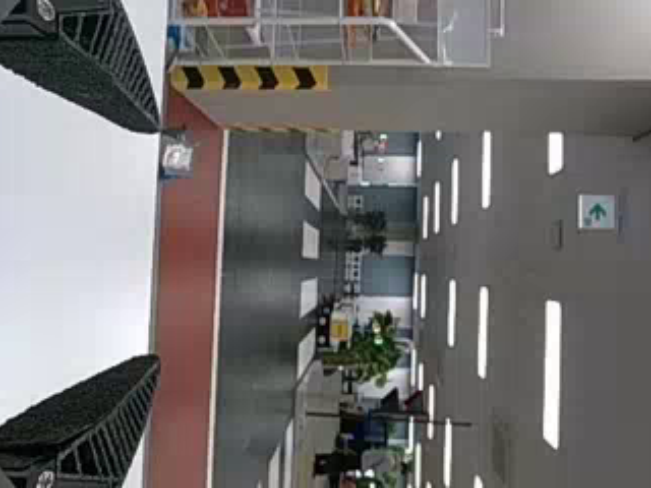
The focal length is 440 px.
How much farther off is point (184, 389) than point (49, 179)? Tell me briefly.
7 feet more distance.
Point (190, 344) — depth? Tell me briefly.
That's 9 feet.
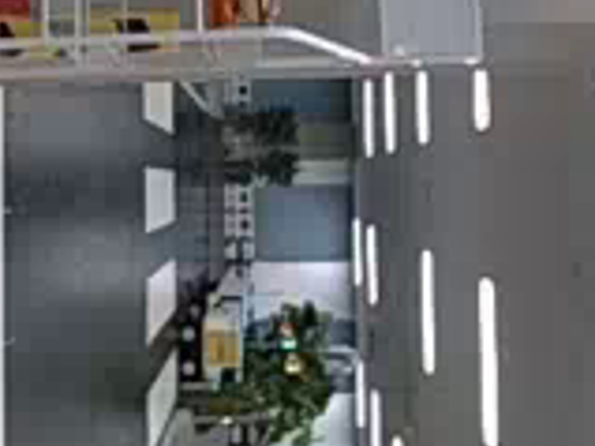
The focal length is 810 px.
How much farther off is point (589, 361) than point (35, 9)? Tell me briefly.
11 feet more distance.
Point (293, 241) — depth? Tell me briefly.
That's 32 feet.
